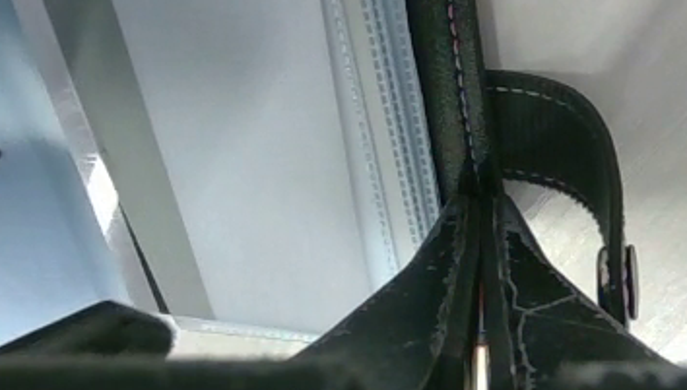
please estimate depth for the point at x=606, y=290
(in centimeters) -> 14.2 cm
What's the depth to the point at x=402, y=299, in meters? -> 0.098 m
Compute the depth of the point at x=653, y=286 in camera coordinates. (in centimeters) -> 14.8 cm
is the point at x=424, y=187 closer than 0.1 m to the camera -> no
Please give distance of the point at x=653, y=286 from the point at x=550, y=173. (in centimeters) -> 3.1 cm
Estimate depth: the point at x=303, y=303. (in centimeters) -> 17.2 cm
